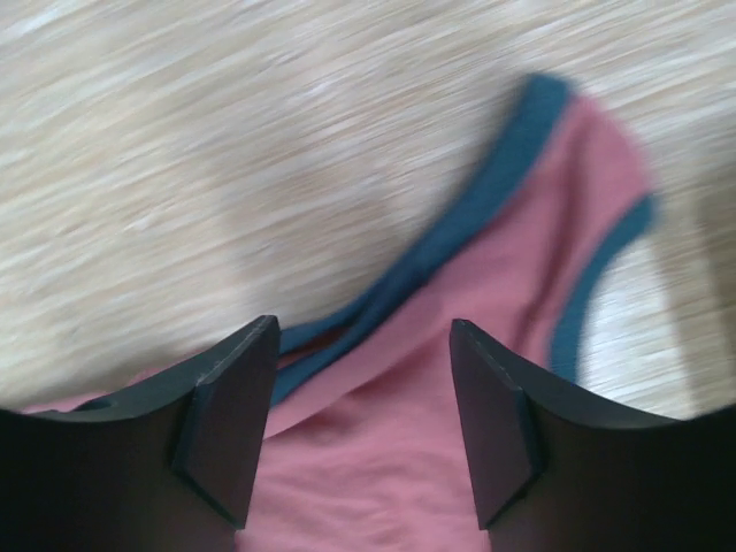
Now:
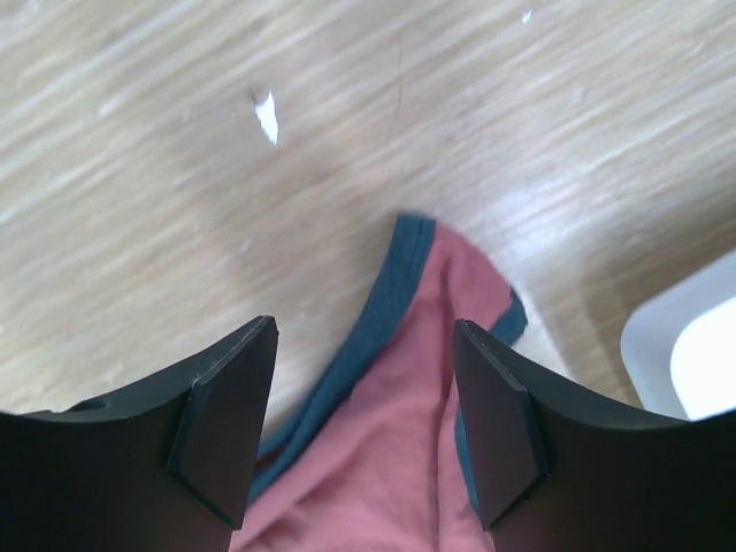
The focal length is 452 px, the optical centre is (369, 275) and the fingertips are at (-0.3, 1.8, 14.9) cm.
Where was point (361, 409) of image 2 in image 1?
[446, 294]
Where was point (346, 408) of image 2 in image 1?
[429, 291]
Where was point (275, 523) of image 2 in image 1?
[325, 411]
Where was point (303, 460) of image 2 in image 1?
[366, 345]
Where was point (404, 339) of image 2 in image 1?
[511, 217]
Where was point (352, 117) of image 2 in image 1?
out of view
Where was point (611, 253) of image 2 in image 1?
out of view
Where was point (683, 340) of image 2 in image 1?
out of view
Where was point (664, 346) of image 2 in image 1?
out of view
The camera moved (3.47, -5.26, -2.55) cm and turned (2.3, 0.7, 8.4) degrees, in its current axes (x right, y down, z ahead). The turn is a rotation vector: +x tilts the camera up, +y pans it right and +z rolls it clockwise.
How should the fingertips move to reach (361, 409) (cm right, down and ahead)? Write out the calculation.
Match in image 1: (446, 294)
Lens distortion: small
Without the rotation = (446, 294) rotated by (-2.3, -0.7, -8.4) degrees = (444, 301)
Parallax in y = 301 - 409 = -108 px
Pixels from centre = 301 - 275 = 26 px
Depth = (focal length · move down - pixels from centre · move ahead) / parallax = (452 · (-5.26) - 26 · (-2.55)) / (-108) = (-2377.52 - (-66.3)) / (-108) = -2311.22 / (-108) = 21.4 cm
Right of the camera = (x - centre x) · depth / focal length = (361 - 369) · 21.4 / 452 = -0.4 cm
Down from the camera = (y - centre y) · depth / focal length = (409 - 275) · 21.4 / 452 = 6.3 cm
Offset = (right, down, depth) - fingertips = (-0.4, 6.3, 21.4) - (-0.3, 1.8, 14.9) = (-0.1, 4.5, 6.5) cm
Between the fingers? no
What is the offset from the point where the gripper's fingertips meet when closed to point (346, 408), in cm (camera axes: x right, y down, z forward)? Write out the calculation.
Match in image 1: (429, 291)
Lens distortion: small
Without the rotation = (429, 291) rotated by (-2.3, -0.7, -8.4) degrees = (427, 301)
Parallax in y = 301 - 408 = -107 px
Pixels from centre = 301 - 275 = 26 px
Depth = (focal length · move down - pixels from centre · move ahead) / parallax = (452 · (-5.26) - 26 · (-2.55)) / (-107) = (-2377.52 - (-66.3)) / (-107) = -2311.22 / (-107) = 21.6 cm
Right of the camera = (x - centre x) · depth / focal length = (346 - 369) · 21.6 / 452 = -1.1 cm
Down from the camera = (y - centre y) · depth / focal length = (408 - 275) · 21.6 / 452 = 6.4 cm
Offset = (right, down, depth) - fingertips = (-1.1, 6.4, 21.6) - (-0.3, 1.8, 14.9) = (-0.8, 4.6, 6.7) cm
Between the fingers? no
